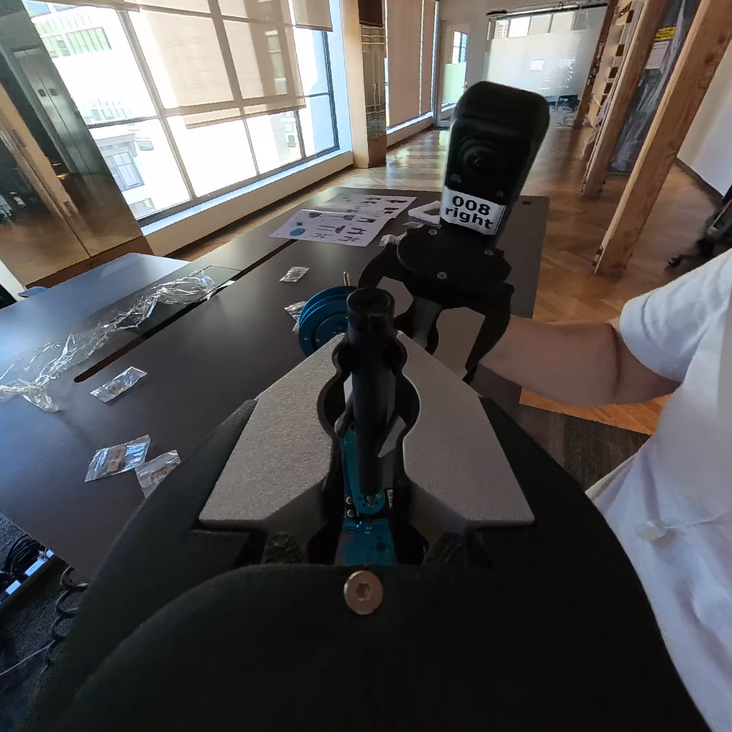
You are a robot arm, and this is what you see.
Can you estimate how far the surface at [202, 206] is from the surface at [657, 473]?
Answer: approximately 4.690 m
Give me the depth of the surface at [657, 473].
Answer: approximately 0.284 m
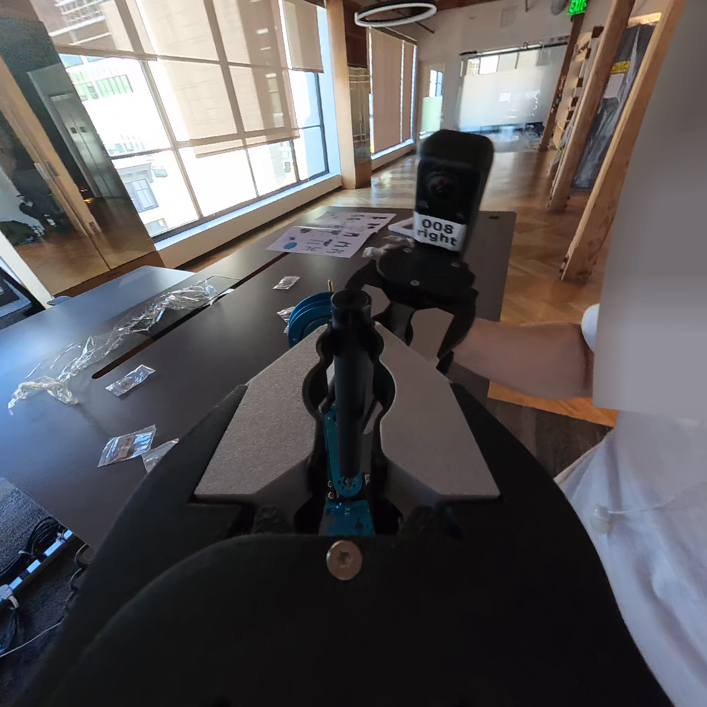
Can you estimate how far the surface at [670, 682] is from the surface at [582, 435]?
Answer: approximately 1.623 m
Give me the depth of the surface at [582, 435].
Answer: approximately 1.501 m
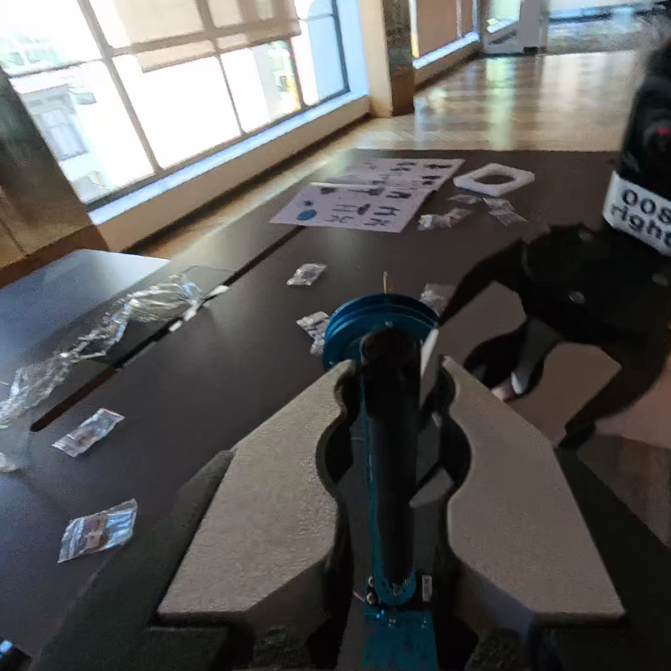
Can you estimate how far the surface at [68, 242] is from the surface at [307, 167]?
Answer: approximately 2.814 m
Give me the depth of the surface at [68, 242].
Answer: approximately 3.149 m
